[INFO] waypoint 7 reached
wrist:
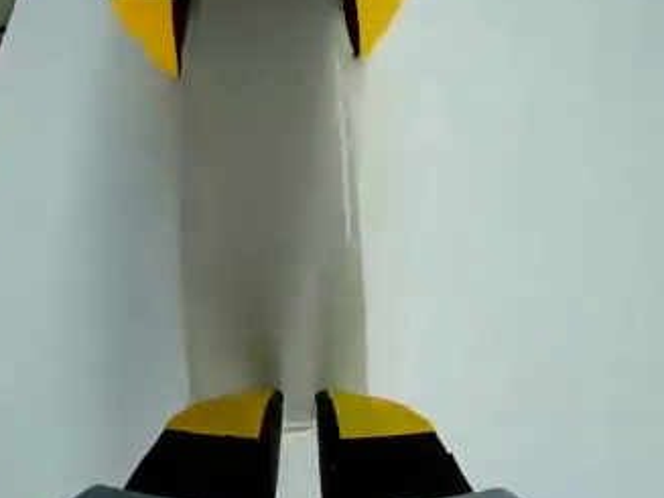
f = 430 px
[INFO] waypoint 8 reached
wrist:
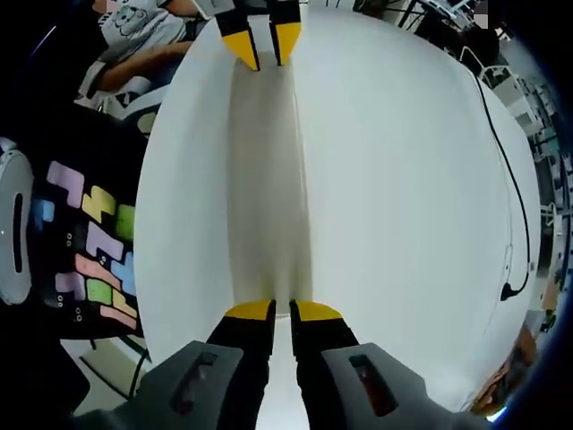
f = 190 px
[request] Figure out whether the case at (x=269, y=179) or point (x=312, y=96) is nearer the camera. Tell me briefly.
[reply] I'd say the case at (x=269, y=179).
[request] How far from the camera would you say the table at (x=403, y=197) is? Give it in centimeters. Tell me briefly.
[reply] Looks like 15.2 centimetres.
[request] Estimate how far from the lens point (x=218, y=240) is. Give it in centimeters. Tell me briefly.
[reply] About 14.9 centimetres from the camera.
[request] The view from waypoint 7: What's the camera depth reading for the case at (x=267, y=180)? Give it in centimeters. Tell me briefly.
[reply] Maybe 13.0 centimetres.
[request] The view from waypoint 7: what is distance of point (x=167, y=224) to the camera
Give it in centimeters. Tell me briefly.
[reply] 15.1 centimetres.
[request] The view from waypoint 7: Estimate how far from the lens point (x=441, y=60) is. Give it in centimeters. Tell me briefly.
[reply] 16.4 centimetres or so.
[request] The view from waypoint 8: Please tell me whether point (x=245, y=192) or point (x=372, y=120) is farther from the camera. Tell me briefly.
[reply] It would be point (x=372, y=120).
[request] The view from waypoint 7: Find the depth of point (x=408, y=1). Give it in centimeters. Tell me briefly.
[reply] Looks like 16.4 centimetres.
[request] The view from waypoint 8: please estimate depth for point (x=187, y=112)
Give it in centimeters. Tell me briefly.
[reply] Point (x=187, y=112) sits about 15.9 centimetres away.
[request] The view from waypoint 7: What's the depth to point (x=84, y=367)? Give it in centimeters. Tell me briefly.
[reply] Point (x=84, y=367) sits about 14.5 centimetres away.
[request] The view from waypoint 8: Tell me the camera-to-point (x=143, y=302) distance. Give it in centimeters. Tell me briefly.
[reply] 14.4 centimetres, roughly.
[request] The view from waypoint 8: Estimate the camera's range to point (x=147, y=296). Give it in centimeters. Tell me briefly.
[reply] Its depth is about 14.4 centimetres.
